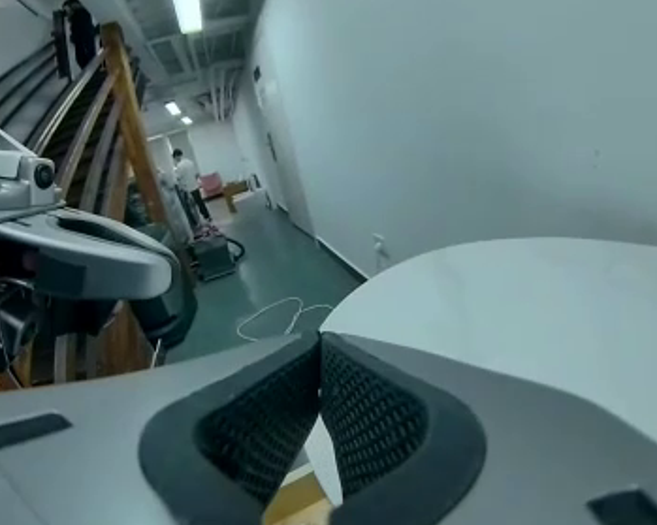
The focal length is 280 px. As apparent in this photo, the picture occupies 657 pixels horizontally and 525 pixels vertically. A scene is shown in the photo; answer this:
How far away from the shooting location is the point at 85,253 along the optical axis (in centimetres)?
12.3

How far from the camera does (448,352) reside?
35.0 centimetres

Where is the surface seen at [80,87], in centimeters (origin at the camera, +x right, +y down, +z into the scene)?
(-126.9, -80.9, 96.4)

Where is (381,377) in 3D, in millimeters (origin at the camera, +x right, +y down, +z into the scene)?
(16, 36, 88)

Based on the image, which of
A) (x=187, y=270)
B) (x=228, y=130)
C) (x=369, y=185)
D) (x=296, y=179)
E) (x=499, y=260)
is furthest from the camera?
(x=228, y=130)

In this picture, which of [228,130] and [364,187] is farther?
[228,130]

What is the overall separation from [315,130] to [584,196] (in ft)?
5.30

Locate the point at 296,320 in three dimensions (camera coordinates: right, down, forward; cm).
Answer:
(-19.9, 36.9, 180.0)

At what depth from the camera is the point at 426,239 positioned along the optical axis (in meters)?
1.10

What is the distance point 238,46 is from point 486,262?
378.1 centimetres

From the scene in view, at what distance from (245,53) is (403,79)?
2931 millimetres

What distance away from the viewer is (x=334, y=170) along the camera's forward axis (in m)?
1.72

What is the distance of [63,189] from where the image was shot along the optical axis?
31.53 inches

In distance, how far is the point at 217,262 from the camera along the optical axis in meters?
2.54

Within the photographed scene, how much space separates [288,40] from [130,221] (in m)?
1.99

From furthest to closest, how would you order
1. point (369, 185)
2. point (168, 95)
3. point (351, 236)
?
1. point (168, 95)
2. point (351, 236)
3. point (369, 185)

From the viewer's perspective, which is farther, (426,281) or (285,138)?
(285,138)

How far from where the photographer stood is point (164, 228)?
1.88m

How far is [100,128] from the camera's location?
1378mm

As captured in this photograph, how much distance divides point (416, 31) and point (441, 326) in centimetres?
82.0

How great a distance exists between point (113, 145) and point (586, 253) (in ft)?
8.54

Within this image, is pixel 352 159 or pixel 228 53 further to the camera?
pixel 228 53

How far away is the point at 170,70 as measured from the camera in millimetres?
2891
